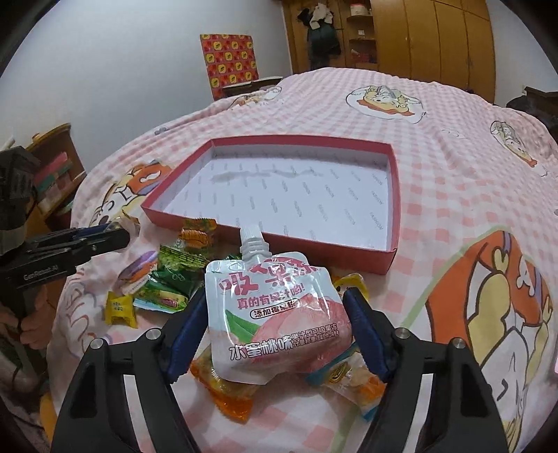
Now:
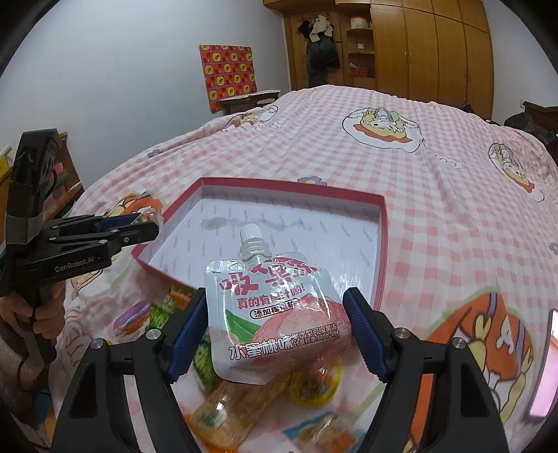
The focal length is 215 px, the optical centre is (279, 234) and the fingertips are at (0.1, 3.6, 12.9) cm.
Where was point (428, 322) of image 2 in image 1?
[448, 255]
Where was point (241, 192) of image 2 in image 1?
[251, 149]
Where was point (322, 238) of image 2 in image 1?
[334, 183]
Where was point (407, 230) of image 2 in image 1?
[415, 178]
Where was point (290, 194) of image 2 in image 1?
[301, 147]
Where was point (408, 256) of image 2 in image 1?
[419, 198]
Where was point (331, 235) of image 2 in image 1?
[343, 179]
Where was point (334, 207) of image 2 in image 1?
[343, 158]
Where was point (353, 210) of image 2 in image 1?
[362, 161]
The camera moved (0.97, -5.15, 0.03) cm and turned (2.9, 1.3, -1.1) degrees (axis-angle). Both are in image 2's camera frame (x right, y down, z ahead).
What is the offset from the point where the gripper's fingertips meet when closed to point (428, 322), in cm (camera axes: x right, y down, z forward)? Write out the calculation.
Same point in image 1: (448, 255)
Lens distortion: too large to triangulate
Estimated depth: about 14.8 cm
Right of the camera: about 13.5 cm
Down from the camera: about 8.0 cm
From the fingertips = (right, down, depth) - fingertips = (13.5, 8.0, 14.8) - (0.1, 3.6, 12.9) = (13.4, 4.4, 1.9) cm
Between the fingers? no
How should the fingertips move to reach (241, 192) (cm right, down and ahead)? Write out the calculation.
Same point in image 1: (251, 149)
Lens distortion: too large to triangulate
Estimated depth: about 31.6 cm
Right of the camera: about -5.7 cm
Down from the camera: about -6.4 cm
From the fingertips = (right, down, depth) - fingertips = (-5.7, -6.4, 31.6) - (0.1, 3.6, 12.9) = (-5.8, -10.0, 18.7) cm
Between the fingers? no
